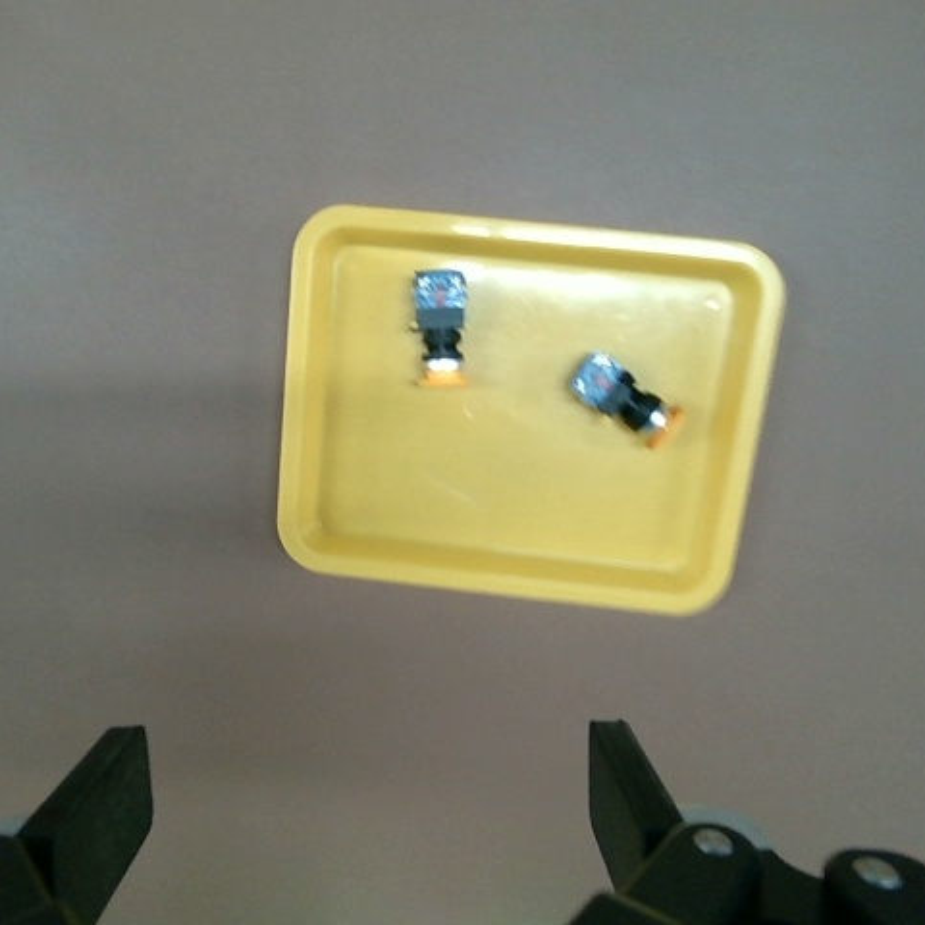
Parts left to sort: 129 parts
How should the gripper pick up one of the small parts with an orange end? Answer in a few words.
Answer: Gently, across its narrow black middle.
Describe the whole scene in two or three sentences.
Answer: A yellow tray with rounded corners sits on a plain grey surface. Inside it are two small, similar parts, each with a bluish clear-looking block at one end, a black middle and an orange cap at the other end. Dark gripper fingers show at the bottom of the view.
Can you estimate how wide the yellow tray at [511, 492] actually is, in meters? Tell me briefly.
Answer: Approximately 0.334 m.
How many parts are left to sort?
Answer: There are 129 parts left to sort.
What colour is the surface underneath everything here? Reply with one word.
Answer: Grey
